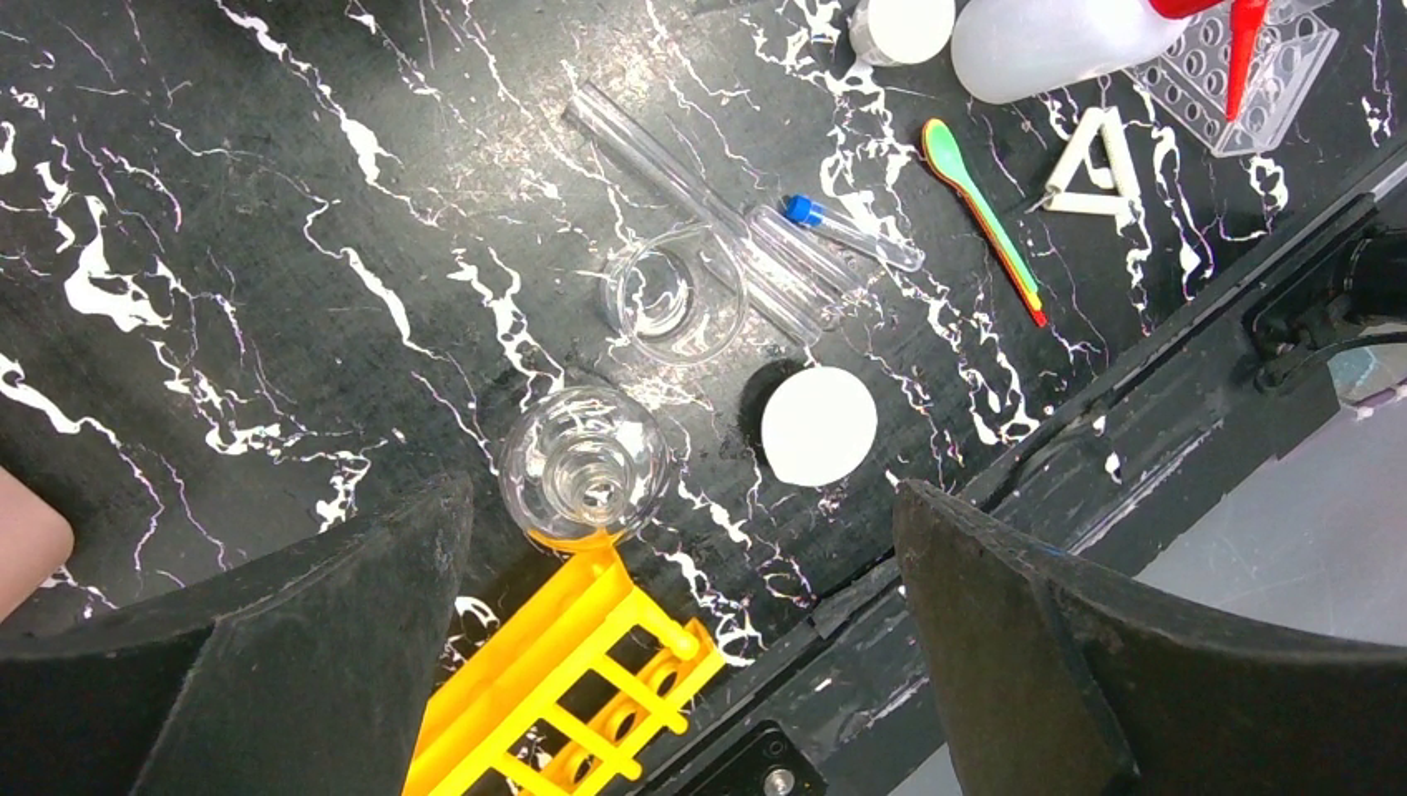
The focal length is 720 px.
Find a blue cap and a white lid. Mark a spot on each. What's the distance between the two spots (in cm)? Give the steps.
Blue cap: pixel (803, 214), depth ~ 37.2 cm
White lid: pixel (818, 415), depth ~ 38.3 cm
Difference in the image plane ~ 10.5 cm
Depth difference = 38.3 - 37.2 = 1.1 cm
Distance = sqrt(difference in the image plane**2 + depth difference**2) = sqrt(10.5**2 + 1.1**2) = 10.6 cm
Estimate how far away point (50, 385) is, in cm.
30.7
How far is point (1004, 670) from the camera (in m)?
0.10
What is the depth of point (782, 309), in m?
0.39
